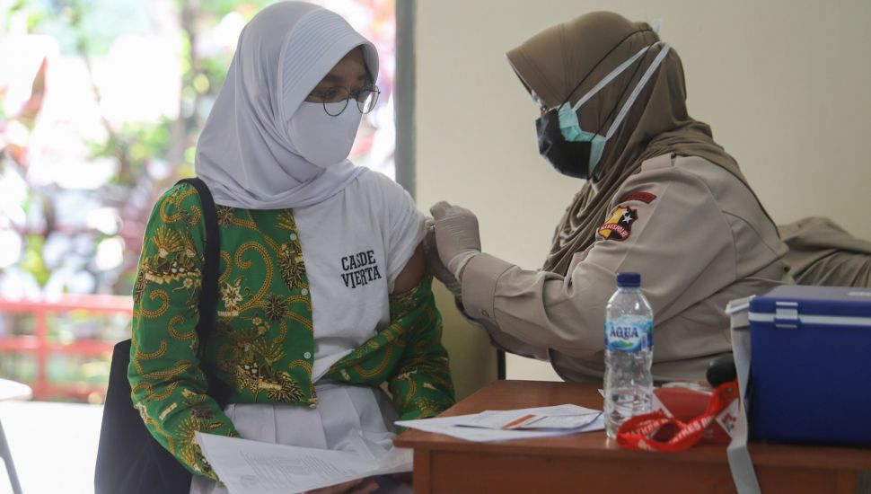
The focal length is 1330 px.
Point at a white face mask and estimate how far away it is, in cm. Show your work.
Position in the image: (324, 132)
Edges: (290, 141), (362, 117)
Span in the image = sqrt((362 - 290)^2 + (141 - 117)^2) = 76 px
Actual span ≈ 11.4 cm
Depth = focal length * actual span / span in the image = 1330 * 11.4 / 76 = 199.5 cm
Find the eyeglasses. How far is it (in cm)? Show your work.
Position in the image: (345, 95)
Edges: (309, 98), (377, 97)
Span in the image = sqrt((377 - 309)^2 + (98 - 97)^2) = 68 px
Actual span ≈ 10.6 cm
Depth = focal length * actual span / span in the image = 1330 * 10.6 / 68 = 207.3 cm
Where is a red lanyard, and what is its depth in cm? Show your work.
Position in the image: (672, 427)
Edges: (620, 445), (737, 396)
Span in the image = sqrt((737 - 620)^2 + (445 - 396)^2) = 127 px
Actual span ≈ 15.2 cm
Depth = focal length * actual span / span in the image = 1330 * 15.2 / 127 = 159.2 cm
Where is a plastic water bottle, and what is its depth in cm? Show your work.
Position in the image: (628, 352)
Edges: (613, 436), (631, 273)
Span in the image = sqrt((631 - 613)^2 + (436 - 273)^2) = 164 px
Actual span ≈ 20.8 cm
Depth = focal length * actual span / span in the image = 1330 * 20.8 / 164 = 168.7 cm
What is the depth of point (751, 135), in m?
2.744
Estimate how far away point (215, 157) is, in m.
2.011
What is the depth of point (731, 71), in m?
2.764
